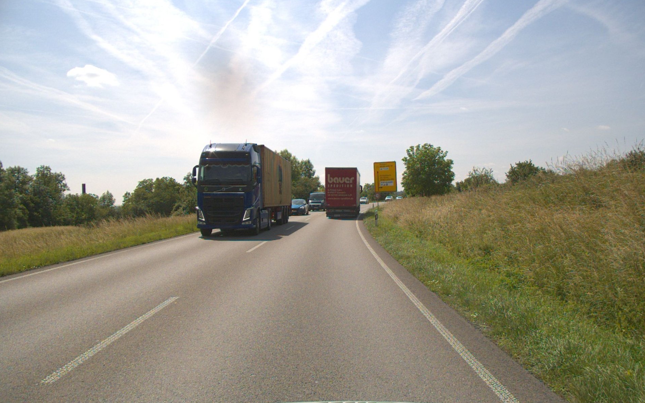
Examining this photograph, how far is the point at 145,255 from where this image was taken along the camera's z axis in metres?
15.6

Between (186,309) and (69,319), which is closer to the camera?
(69,319)

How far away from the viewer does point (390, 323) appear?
6889mm

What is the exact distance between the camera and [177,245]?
1878 centimetres

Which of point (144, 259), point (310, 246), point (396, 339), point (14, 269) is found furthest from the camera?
point (310, 246)

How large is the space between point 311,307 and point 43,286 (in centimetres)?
542

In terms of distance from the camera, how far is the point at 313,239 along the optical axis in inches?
839

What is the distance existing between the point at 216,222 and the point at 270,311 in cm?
1681

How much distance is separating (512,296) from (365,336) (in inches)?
113

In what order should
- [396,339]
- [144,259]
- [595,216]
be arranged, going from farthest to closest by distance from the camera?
1. [144,259]
2. [595,216]
3. [396,339]

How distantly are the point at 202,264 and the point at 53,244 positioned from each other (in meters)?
6.99

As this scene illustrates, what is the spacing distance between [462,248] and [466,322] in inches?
374

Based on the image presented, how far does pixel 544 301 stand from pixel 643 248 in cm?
153

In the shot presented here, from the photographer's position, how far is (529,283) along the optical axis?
30.4ft

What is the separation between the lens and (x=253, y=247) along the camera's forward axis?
17.8m

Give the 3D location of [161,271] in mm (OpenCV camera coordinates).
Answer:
(-3471, 1445, 11841)

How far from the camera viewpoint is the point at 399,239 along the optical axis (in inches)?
761

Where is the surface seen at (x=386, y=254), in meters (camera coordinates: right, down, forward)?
(1.84, 1.45, 15.68)

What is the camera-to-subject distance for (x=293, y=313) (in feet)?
24.6

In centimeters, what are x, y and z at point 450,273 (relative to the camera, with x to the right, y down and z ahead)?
(251, 134, 1075)

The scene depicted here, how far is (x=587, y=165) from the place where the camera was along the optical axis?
13421 mm

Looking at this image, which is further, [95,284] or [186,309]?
[95,284]
